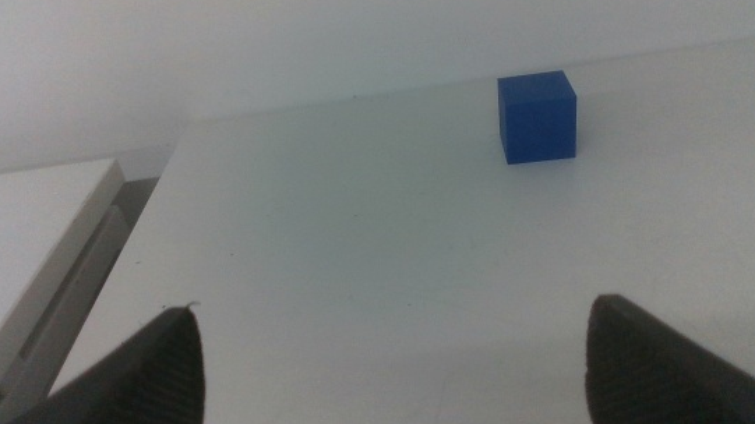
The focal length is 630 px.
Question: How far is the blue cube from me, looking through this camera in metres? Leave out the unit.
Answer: 0.45

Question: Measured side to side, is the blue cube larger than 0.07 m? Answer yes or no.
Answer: no

